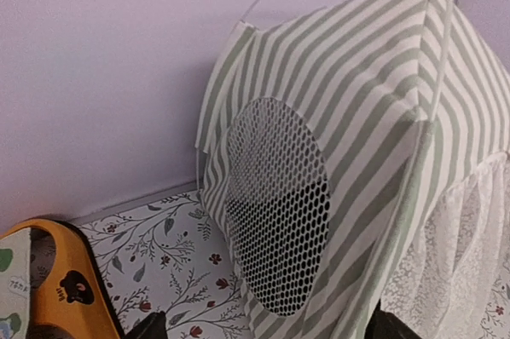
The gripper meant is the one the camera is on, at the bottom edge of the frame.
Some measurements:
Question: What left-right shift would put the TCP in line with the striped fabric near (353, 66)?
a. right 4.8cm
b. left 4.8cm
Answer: a

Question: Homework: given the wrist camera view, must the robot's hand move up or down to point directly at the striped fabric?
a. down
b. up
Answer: b

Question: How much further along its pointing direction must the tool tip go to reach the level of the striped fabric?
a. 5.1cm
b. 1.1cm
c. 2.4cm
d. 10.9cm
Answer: d

